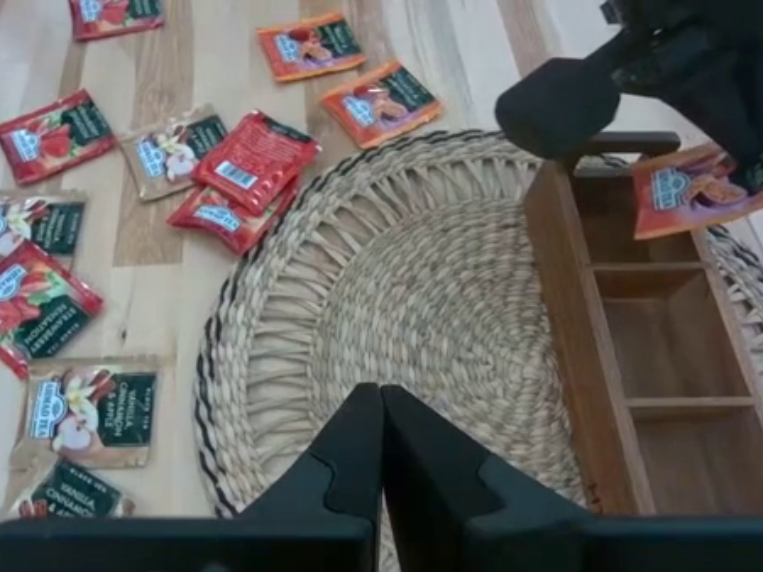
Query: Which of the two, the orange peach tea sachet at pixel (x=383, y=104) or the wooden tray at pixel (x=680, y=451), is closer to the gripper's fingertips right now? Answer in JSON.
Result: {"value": "wooden tray"}
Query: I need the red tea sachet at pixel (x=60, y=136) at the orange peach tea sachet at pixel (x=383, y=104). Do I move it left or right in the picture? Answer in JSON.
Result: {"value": "right"}
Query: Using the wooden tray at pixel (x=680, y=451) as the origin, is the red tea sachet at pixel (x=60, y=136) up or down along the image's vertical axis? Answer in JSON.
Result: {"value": "up"}
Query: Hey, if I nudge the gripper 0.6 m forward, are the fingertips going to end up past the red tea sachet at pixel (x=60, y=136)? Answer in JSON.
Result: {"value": true}
